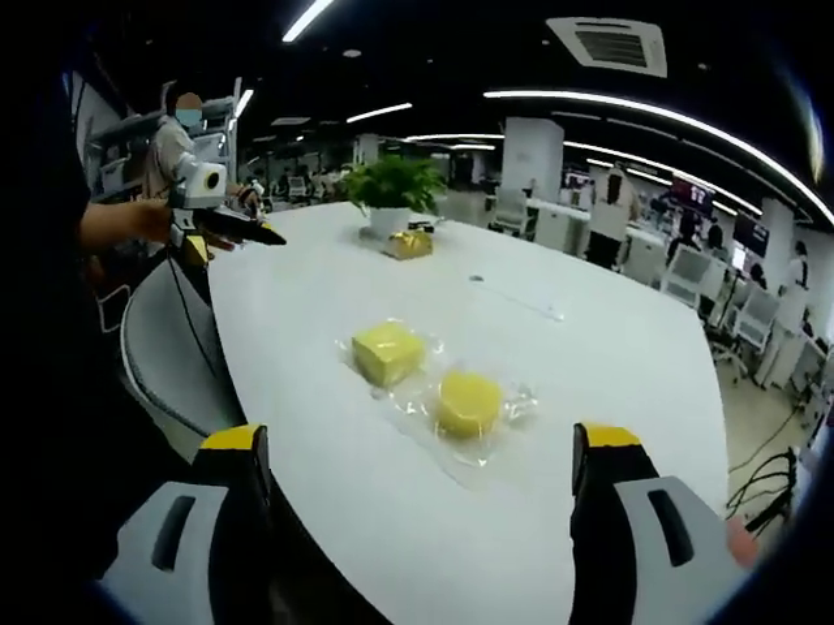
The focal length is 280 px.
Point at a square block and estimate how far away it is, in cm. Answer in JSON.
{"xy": [386, 352], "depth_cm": 36.2}
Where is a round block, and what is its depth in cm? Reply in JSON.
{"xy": [469, 400], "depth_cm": 29.5}
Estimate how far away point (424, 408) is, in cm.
32.8
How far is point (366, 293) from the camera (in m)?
0.605
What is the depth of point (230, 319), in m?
0.478
